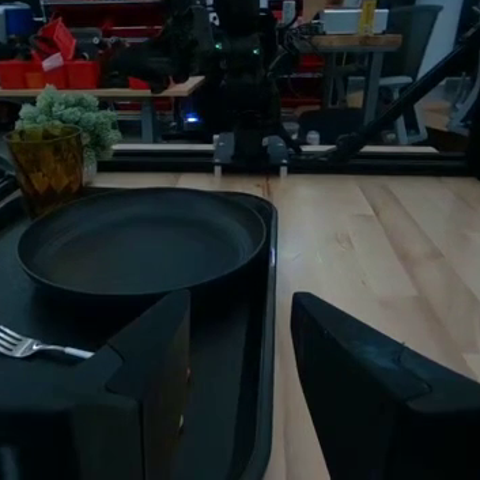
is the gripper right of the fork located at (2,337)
Yes.
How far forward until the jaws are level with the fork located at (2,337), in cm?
20.9
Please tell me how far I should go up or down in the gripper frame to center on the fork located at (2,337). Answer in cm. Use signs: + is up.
-14.0
